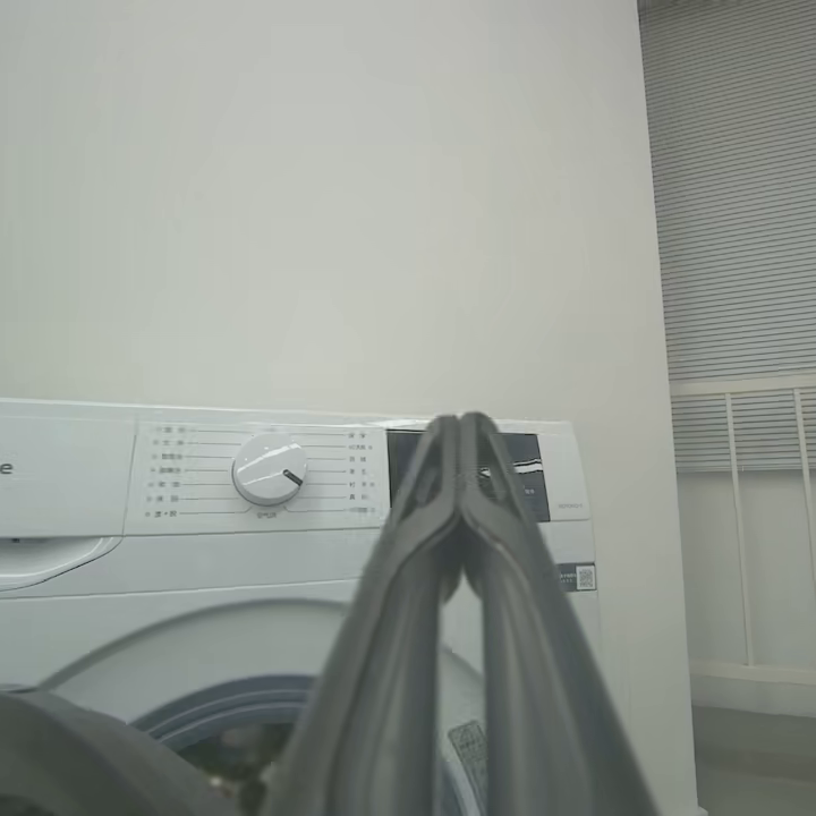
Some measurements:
**Give me the depth of the dial located at x=266, y=468. (Unit: millimeters)**
432 millimeters

**How wide is the dial located at x=266, y=468, for grasping purposes (millimeters)?**
56 millimeters

